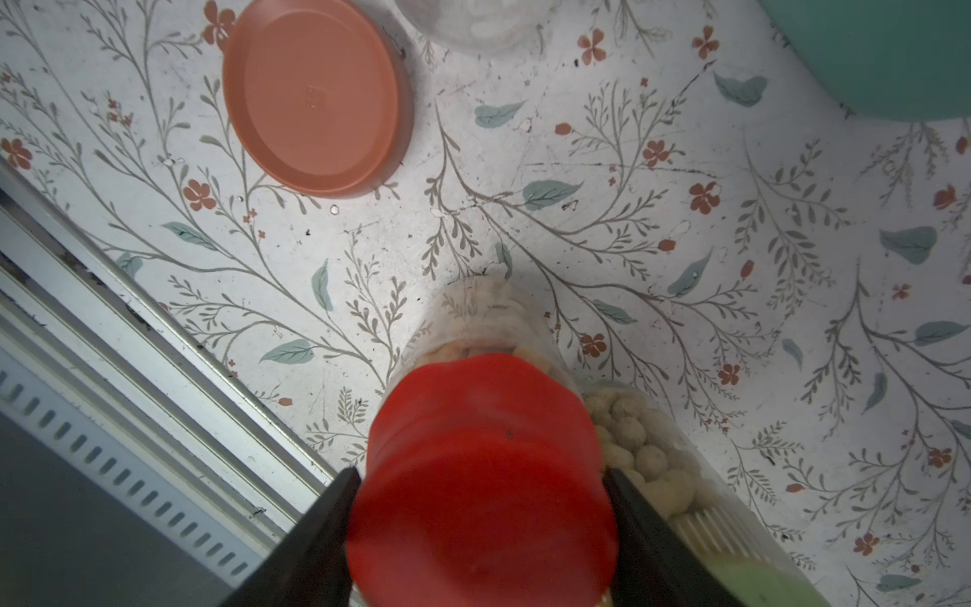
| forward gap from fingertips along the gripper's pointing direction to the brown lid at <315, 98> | 114 mm |
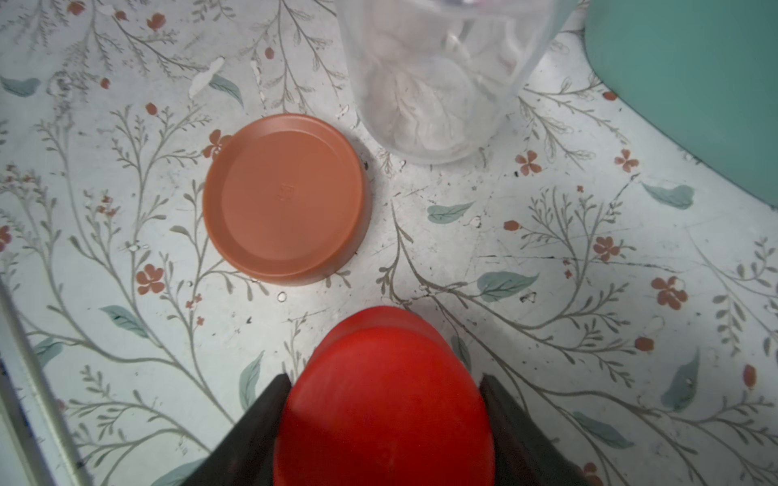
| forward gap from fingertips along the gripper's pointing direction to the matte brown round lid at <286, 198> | 66 mm |
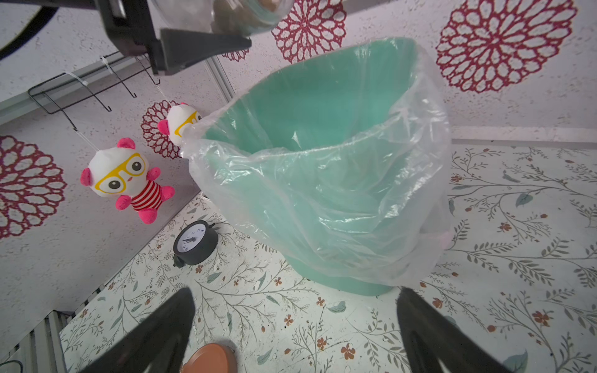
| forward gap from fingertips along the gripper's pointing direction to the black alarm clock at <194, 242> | 294 mm |
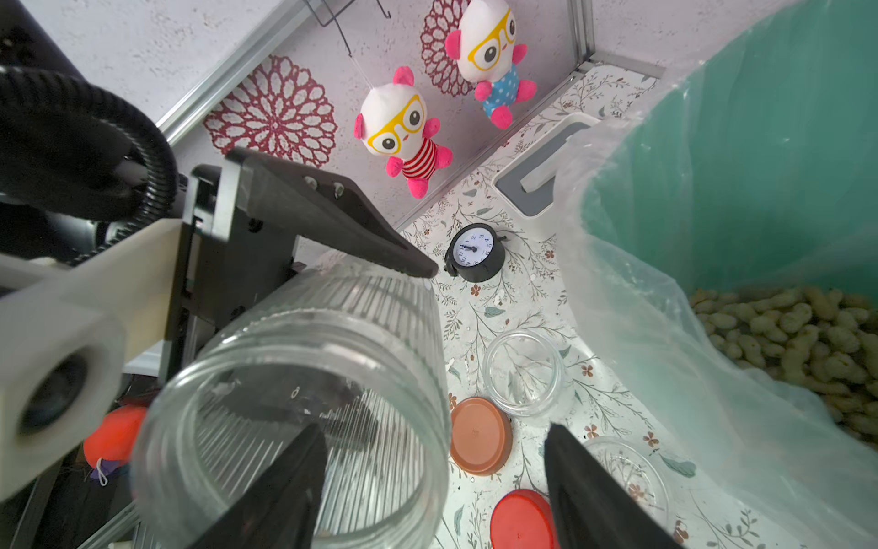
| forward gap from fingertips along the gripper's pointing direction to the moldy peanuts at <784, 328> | 153 mm |
